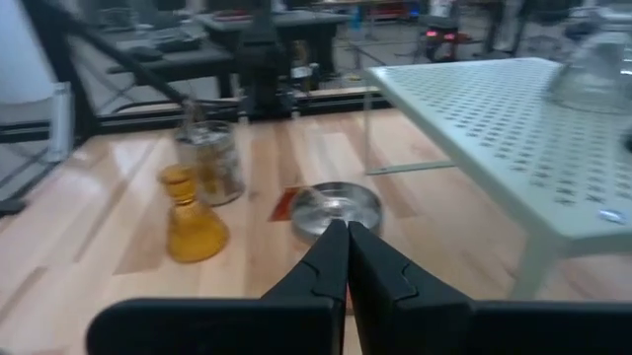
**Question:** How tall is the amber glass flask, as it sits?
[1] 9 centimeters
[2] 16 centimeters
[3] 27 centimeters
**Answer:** 1

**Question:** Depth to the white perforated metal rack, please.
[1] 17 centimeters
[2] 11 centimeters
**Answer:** 1

